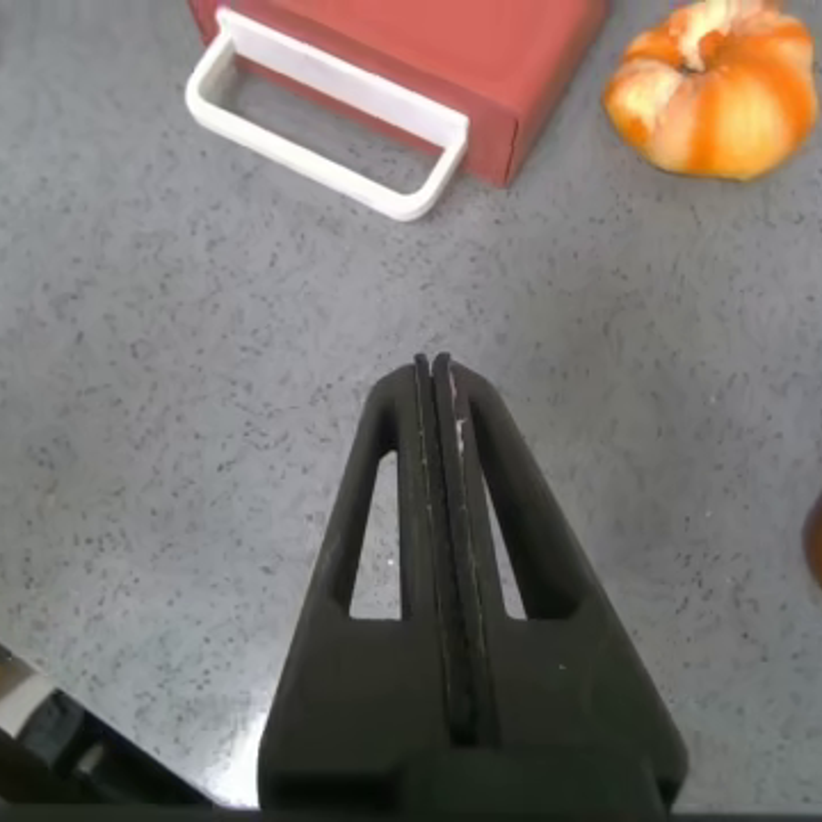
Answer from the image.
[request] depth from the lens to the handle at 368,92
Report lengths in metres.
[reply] I'd say 0.381m.
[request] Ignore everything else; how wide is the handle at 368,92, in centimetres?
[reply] Best guess: 5.9cm.
